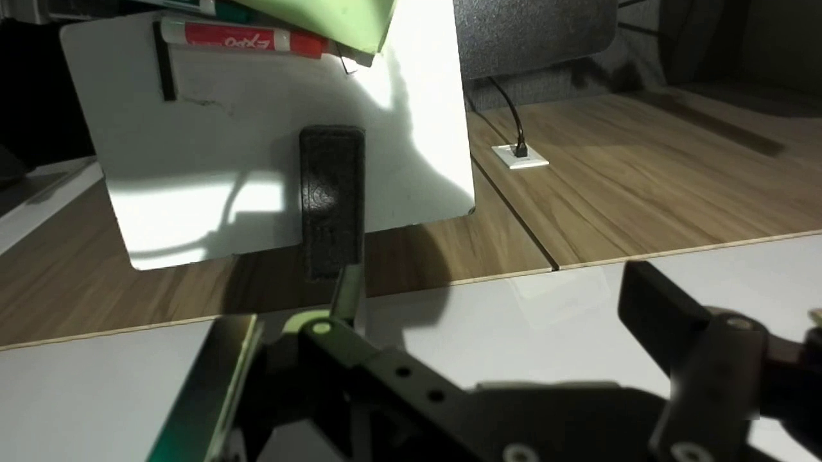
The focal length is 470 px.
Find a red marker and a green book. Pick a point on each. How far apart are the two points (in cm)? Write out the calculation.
Red marker: at (183, 33), depth ≈ 34.6 cm
Green book: at (352, 21), depth ≈ 35.3 cm
Difference in the image plane ≈ 12.3 cm
Depth difference = 35.3 − 34.6 = 0.7 cm
Straight-line distance = √(difference in the image plane² + depth difference²) = √(12.3² + 0.7²) = 12.3 cm
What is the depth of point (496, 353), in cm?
50.6
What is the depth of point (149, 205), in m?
0.396
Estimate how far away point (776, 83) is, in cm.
126.4
